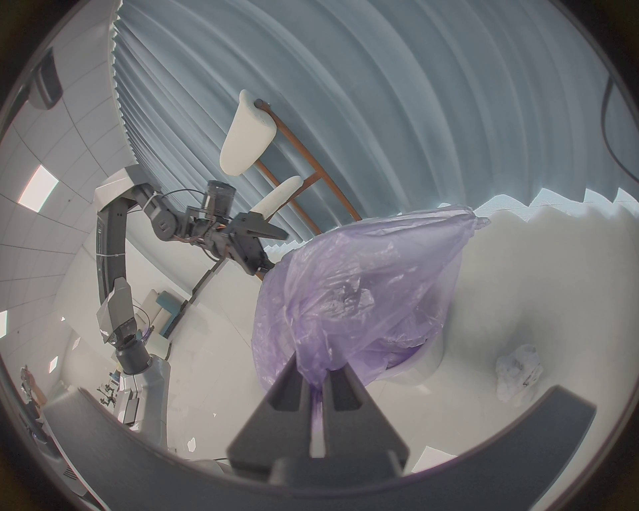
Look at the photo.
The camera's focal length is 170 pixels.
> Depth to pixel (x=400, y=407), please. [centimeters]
Approx. 27.1 centimeters.
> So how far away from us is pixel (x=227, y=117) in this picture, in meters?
Approx. 0.631 meters.
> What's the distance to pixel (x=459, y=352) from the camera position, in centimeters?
Approx. 29.1 centimeters.
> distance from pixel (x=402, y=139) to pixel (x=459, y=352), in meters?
Approx. 0.618 meters.
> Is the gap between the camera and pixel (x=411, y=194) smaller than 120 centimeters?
Yes.
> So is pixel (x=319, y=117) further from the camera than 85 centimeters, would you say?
No.
